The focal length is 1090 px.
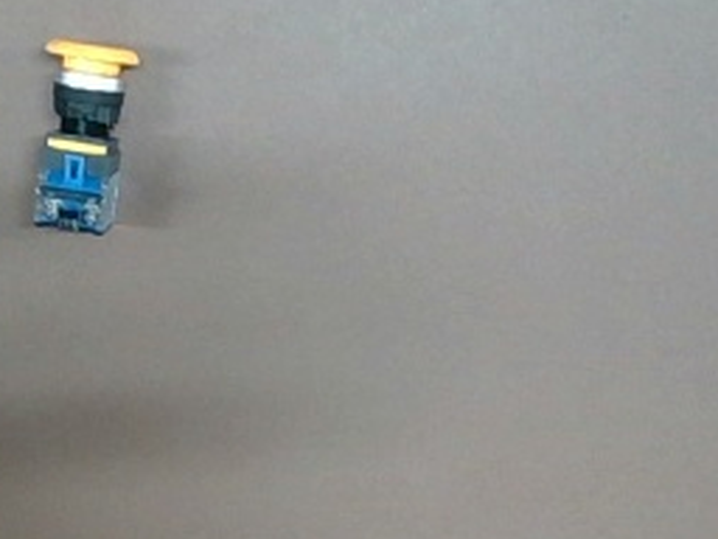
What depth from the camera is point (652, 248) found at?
514mm

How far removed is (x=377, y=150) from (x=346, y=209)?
30 mm

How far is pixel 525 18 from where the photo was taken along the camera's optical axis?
489 mm

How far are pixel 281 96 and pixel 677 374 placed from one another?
0.228m

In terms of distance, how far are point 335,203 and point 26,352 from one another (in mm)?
158

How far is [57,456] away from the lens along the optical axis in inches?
19.80

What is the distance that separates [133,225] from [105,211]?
28 millimetres

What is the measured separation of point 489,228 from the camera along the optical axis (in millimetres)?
505

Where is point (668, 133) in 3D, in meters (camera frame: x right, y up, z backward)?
(0.138, 0.060, -0.505)

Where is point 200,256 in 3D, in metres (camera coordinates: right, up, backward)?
(-0.073, 0.005, -0.493)

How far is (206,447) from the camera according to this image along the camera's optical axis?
1.672 feet

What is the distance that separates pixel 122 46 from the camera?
473 mm

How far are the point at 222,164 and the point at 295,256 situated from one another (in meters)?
0.053

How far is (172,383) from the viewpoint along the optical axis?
1.648 feet

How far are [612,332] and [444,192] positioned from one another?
105 mm

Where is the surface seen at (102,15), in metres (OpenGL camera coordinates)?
(-0.111, 0.109, -0.470)

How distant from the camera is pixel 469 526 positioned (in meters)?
0.530

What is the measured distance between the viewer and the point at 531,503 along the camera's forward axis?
0.531 meters
